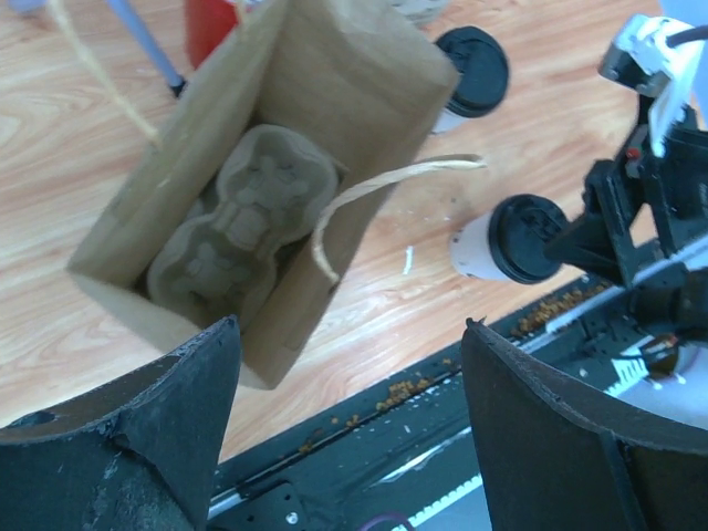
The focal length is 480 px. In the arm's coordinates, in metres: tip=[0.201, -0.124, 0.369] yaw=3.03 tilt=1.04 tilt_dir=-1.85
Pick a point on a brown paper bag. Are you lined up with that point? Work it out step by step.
Brown paper bag: at (328, 71)
Spot straight below the gripper: (278, 326)
Error right in the image ≈ 0.032 m
Error up in the image ≈ 0.183 m
Image right, in the arm's axes = (cos(yaw), sin(yaw)) = (cos(3.03), sin(3.03)) = (-0.994, 0.111)
Image up, in the arm's axes = (-sin(yaw), cos(yaw)) = (-0.111, -0.994)
Move = error right × image right + error up × image up = 0.032 × (-0.994, 0.111) + 0.183 × (-0.111, -0.994) = (-0.052, -0.178) m
Target = tip + move = (0.201, -0.124) + (-0.052, -0.178) = (0.149, -0.302) m
Length of the move = √((-0.052)² + (-0.178)²) = 0.185 m
Lined up (within 0.02 m)? 0.185 ≥ 0.02, so no
